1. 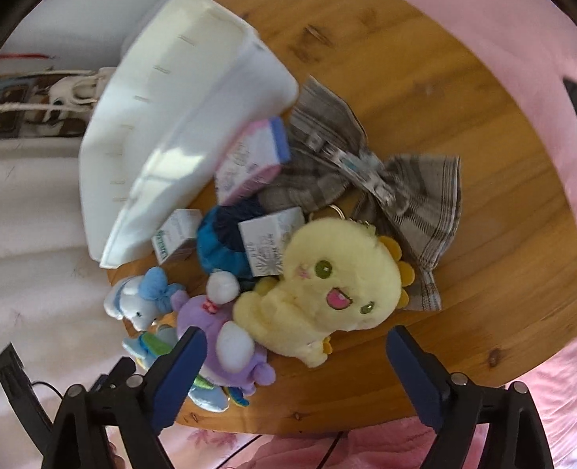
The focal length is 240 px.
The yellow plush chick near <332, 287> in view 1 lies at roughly 0.123 meters from the camera.
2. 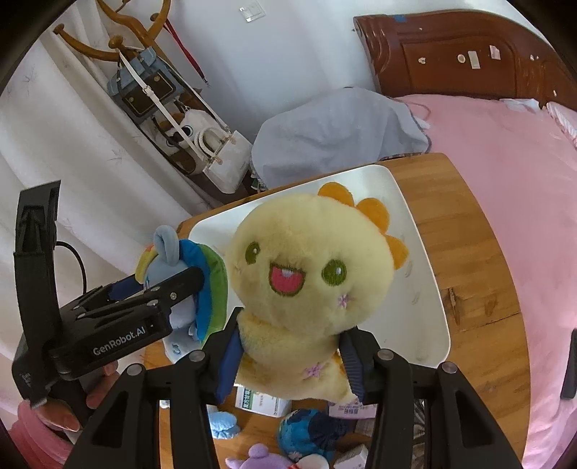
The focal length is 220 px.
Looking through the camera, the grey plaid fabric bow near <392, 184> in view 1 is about 0.141 meters away.
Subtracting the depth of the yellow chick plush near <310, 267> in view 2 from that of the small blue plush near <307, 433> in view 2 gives 0.100 meters.
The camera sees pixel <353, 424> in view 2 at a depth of 0.185 meters.
